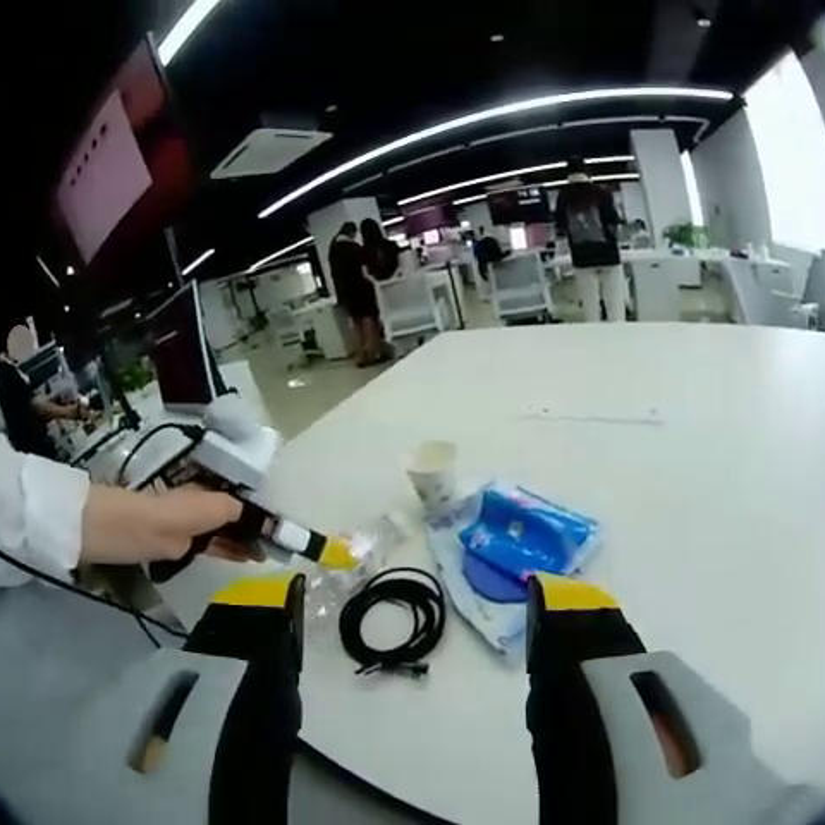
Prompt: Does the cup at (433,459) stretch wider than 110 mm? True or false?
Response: false

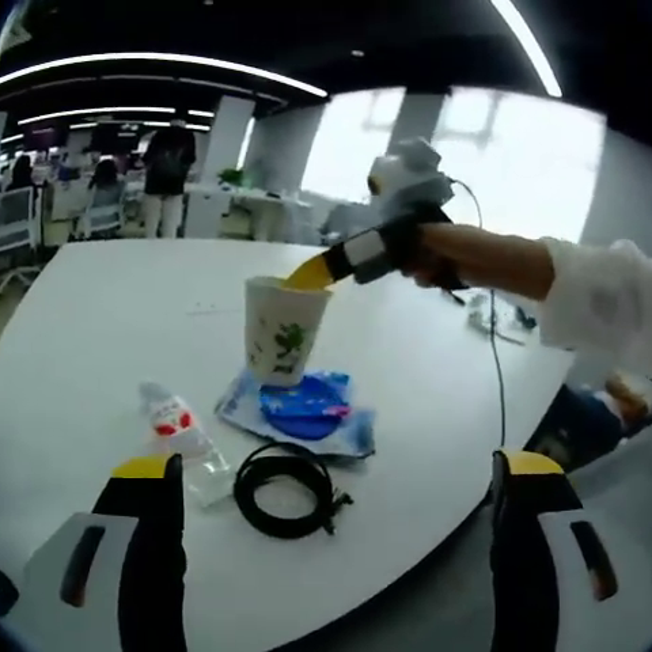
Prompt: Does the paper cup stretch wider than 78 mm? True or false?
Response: false

